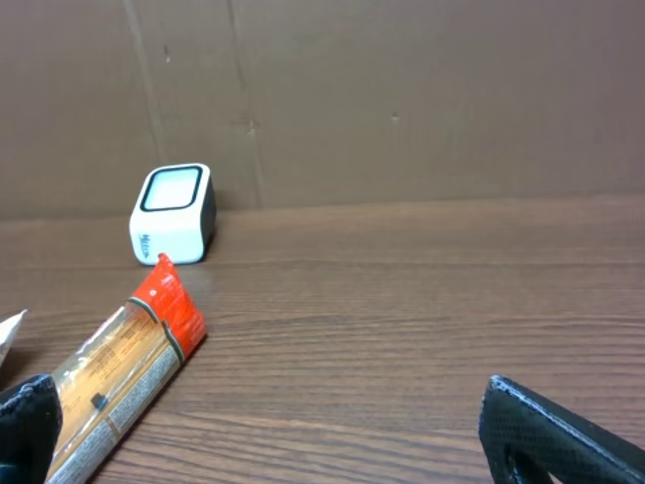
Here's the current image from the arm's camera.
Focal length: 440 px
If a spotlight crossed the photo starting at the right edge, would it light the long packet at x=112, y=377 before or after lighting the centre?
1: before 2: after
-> 2
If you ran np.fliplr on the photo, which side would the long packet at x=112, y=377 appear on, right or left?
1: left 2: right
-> 2
